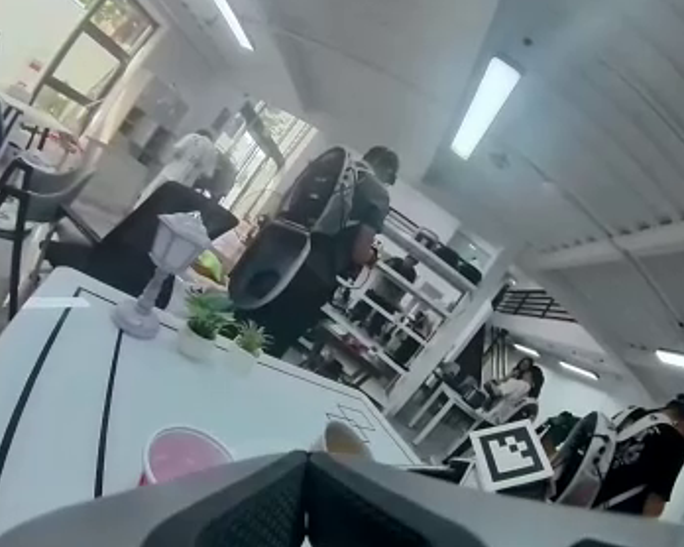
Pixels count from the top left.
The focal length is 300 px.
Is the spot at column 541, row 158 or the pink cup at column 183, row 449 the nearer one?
the pink cup at column 183, row 449

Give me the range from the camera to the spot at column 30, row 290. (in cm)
96.2 cm

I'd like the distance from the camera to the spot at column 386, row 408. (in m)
3.526 m

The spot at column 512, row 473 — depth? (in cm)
21.8 cm

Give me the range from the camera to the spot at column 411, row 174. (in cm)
415.8 cm

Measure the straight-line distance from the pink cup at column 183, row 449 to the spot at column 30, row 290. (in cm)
155.2 cm

